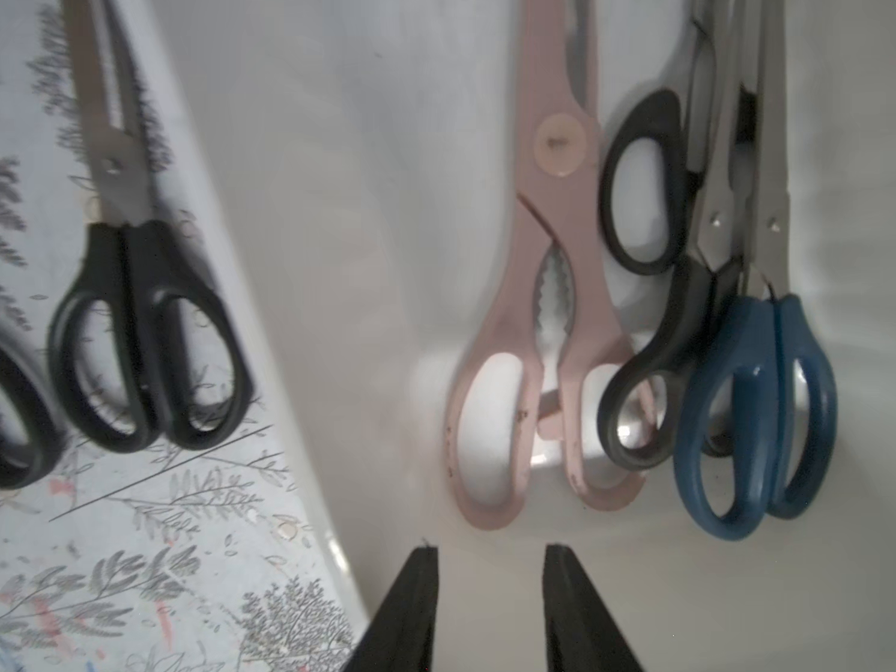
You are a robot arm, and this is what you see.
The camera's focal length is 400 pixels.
### If the wrist camera rolled 180 degrees about its lens axis, on which side of the dark blue scissors @ 765,340 would the black scissors @ 137,272 appear, right or left?
right

### If the dark blue scissors @ 765,340 were nudged toward the picture's centre line, which way would it travel, left or right?
left

